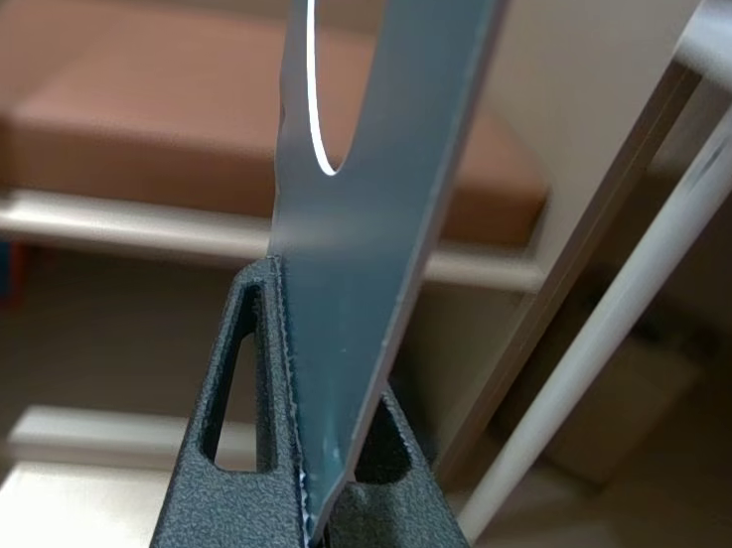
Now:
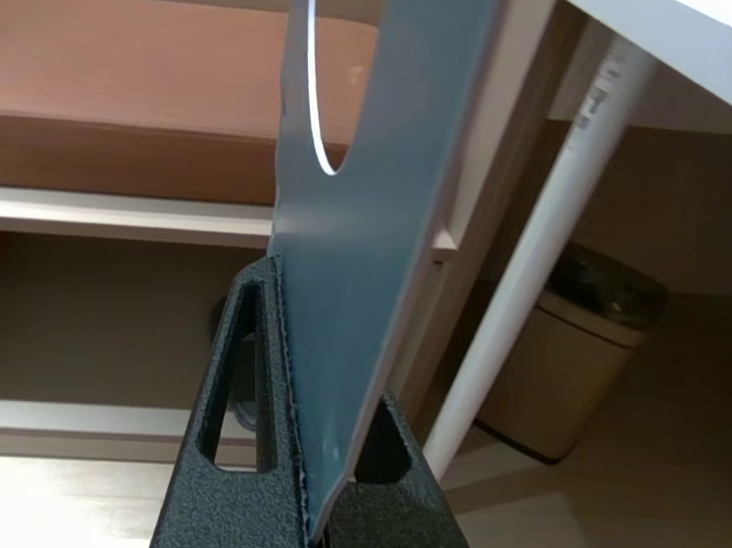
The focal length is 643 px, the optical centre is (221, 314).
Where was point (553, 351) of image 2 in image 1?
[605, 384]
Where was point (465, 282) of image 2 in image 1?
[542, 321]
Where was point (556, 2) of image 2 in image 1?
[674, 58]
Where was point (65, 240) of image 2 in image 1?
[112, 249]
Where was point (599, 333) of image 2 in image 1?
[654, 369]
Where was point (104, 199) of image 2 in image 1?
[198, 219]
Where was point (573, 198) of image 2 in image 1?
[675, 245]
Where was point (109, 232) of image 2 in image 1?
[205, 254]
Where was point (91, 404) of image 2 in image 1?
[148, 417]
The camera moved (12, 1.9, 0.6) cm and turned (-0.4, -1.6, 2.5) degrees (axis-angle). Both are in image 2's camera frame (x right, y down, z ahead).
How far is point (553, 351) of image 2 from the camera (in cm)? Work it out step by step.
Match in image 1: (605, 384)
Lens distortion: small
Without the rotation = (605, 384) rotated by (0.4, 1.6, -2.5) degrees = (632, 363)
Disparity in x = 632 − 553 = 79 px
Pixels from centre = 632 − 221 = 411 px
Depth = (focal length × move right − pixels from centre × move ahead) ÷ disparity = (643 × 12 − 411 × 0.6) ÷ 79 = (7716 − 246.6) ÷ 79 = 7469.4 ÷ 79 = 94.5 cm
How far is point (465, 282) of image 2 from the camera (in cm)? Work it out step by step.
Match in image 1: (542, 321)
Lens distortion: small
Without the rotation = (542, 321) rotated by (0.4, 1.6, -2.5) degrees = (565, 302)
Disparity in x = 565 − 465 = 100 px
Pixels from centre = 565 − 221 = 344 px
Depth = (focal length × move right − pixels from centre × move ahead) ÷ disparity = (643 × 12 − 344 × 0.6) ÷ 100 = (7716 − 206.4) ÷ 100 = 7509.6 ÷ 100 = 75.1 cm
